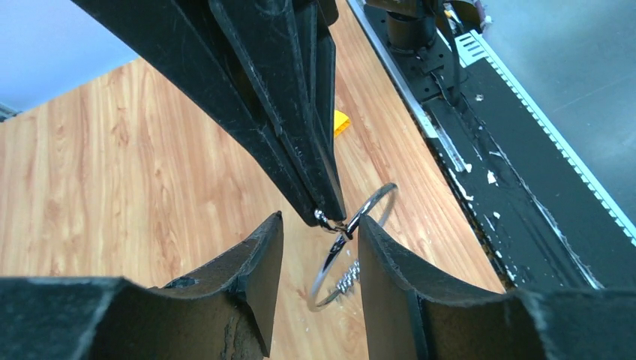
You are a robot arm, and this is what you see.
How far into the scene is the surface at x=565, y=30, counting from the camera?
0.410 m
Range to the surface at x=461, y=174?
0.380 m
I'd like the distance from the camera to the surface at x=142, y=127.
0.531 m
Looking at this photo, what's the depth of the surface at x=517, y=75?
0.404 m
